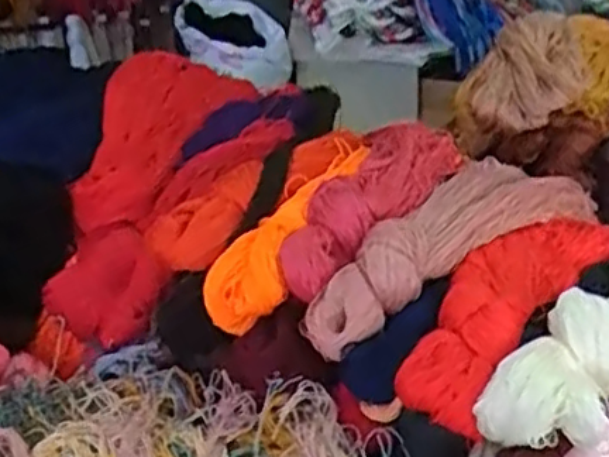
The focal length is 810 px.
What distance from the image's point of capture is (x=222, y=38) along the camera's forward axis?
249.7 centimetres

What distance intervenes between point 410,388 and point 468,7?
2.307 metres

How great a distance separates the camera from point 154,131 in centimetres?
96.7

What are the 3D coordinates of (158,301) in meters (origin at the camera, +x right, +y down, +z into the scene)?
(-0.140, 0.069, 0.775)

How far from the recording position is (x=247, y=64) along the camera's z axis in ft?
8.444

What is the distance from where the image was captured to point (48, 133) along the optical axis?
105.5cm

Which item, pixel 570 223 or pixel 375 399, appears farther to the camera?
pixel 570 223

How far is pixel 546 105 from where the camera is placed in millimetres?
951

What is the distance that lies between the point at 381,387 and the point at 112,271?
12.37 inches

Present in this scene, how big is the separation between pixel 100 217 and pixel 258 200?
181 mm

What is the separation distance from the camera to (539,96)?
0.953m

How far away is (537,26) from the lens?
1.014 meters

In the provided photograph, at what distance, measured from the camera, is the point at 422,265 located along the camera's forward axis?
672 mm

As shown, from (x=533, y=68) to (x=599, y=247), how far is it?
285 millimetres

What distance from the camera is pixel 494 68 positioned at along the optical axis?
3.288 feet

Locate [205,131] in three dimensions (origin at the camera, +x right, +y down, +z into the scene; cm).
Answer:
(-10.5, -10.2, 85.7)

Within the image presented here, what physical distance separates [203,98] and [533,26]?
0.417 meters

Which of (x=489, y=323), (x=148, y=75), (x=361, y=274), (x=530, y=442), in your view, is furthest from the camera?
(x=148, y=75)

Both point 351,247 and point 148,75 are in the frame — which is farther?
point 148,75

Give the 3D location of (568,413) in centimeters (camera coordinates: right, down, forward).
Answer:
(18.0, 12.6, 55.8)

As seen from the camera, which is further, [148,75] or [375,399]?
[148,75]

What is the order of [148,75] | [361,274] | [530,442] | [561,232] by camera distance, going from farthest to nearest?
[148,75]
[561,232]
[361,274]
[530,442]

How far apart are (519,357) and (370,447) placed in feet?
0.458
